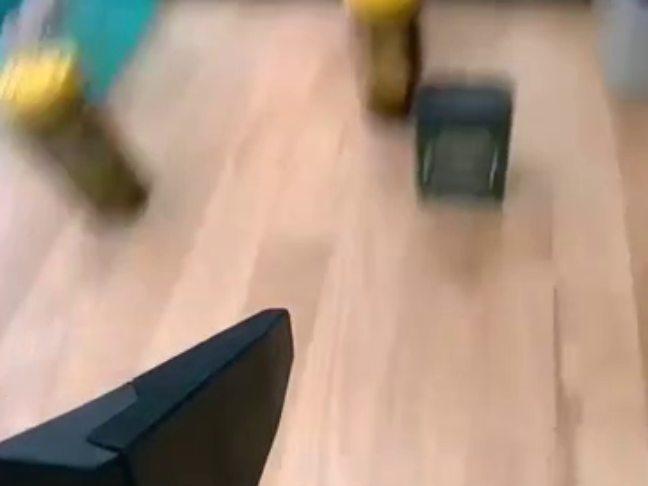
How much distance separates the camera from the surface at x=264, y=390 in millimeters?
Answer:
97
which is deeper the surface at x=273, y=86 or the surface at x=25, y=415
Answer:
surface at x=273, y=86
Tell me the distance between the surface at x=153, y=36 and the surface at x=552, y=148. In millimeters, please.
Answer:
367
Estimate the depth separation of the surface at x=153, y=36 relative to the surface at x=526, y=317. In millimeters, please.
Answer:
220
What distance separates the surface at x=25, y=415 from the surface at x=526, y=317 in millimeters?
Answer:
286
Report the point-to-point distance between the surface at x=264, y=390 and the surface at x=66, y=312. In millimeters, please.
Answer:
320
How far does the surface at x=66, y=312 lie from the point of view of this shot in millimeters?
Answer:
381
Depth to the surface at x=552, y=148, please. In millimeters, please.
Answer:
395
